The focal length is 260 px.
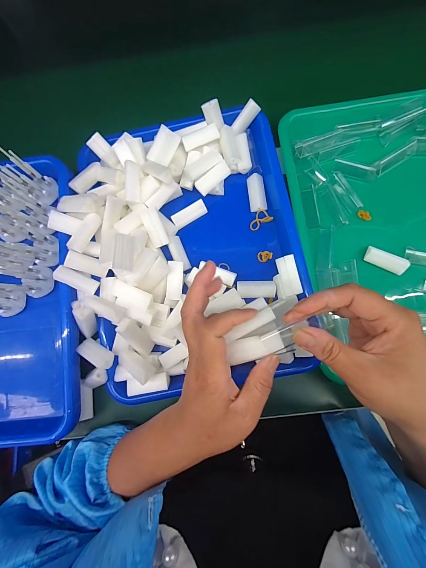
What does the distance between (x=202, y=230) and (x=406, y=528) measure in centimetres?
31.7

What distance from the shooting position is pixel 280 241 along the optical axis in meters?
0.319

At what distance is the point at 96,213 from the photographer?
0.950 feet

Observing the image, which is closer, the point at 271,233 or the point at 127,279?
the point at 127,279

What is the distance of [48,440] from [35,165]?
30.9 cm

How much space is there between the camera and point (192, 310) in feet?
0.667

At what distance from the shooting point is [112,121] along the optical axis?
1140 mm

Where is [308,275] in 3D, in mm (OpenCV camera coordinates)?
(108, -9, 294)

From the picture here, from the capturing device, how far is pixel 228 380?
19.0cm

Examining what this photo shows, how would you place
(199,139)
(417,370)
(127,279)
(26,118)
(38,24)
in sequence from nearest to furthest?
(417,370) < (127,279) < (199,139) < (38,24) < (26,118)

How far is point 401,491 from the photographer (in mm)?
192

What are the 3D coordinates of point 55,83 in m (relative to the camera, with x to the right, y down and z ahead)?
(-0.693, -0.882, 1.142)

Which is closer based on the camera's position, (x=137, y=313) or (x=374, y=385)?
(x=374, y=385)

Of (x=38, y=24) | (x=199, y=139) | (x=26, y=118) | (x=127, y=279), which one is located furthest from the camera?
(x=26, y=118)

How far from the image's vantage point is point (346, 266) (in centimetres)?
31.1

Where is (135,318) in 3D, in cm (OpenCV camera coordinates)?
(-8.7, 3.8, 29.1)

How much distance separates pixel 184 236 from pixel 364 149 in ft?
0.856

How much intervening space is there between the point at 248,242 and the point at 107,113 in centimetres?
119.6

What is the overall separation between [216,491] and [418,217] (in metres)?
0.378

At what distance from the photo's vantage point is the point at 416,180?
334 millimetres

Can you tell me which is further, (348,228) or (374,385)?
(348,228)

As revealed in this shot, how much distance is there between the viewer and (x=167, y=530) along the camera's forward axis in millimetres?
177

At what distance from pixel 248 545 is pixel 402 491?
4.69 inches
